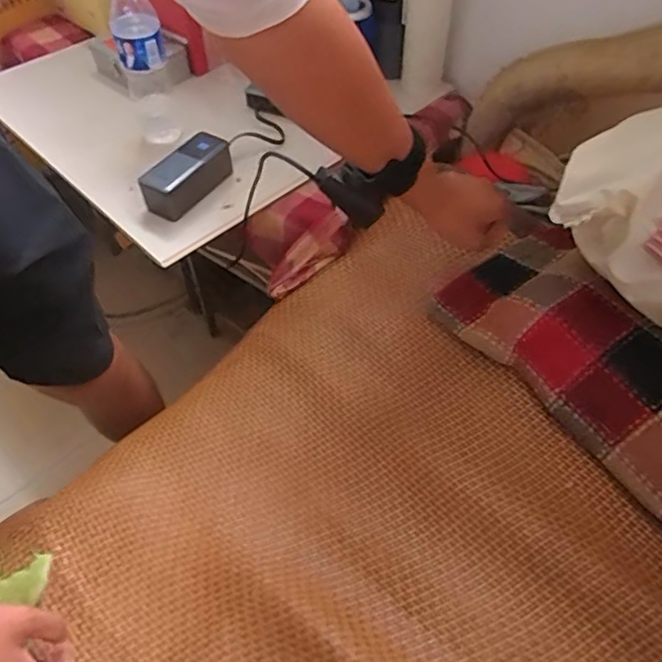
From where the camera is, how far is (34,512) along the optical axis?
0.587 m

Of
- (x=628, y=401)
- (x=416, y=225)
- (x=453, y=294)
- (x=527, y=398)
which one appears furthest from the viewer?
(x=416, y=225)

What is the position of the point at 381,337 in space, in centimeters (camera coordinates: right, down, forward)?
(6.0, 0.7, 67.6)

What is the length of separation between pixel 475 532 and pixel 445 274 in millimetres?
309

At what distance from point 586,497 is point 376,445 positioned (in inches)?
8.20

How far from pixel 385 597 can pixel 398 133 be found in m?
0.405

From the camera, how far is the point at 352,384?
63.9 centimetres

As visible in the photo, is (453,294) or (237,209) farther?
(237,209)

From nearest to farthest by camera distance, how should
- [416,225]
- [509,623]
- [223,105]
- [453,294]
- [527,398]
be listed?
[509,623] < [527,398] < [453,294] < [416,225] < [223,105]

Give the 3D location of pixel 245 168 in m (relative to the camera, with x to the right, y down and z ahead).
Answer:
(-0.121, -0.229, 0.797)

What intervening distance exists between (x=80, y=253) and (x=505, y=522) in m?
0.501

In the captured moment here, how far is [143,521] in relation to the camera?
56.7 cm

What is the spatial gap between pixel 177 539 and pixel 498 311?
0.412 metres

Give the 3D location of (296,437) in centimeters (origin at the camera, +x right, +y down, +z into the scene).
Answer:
(-3.8, 11.6, 61.5)

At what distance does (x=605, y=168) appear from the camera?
501 millimetres

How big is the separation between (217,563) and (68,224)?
0.361m

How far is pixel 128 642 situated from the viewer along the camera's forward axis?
1.648ft

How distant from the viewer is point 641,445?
534 mm

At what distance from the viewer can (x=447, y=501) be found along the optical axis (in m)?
0.545

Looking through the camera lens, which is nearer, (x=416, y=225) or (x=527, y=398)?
(x=527, y=398)

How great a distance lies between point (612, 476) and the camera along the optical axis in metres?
0.555

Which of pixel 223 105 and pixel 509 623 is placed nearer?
pixel 509 623

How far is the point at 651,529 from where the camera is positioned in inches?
20.86
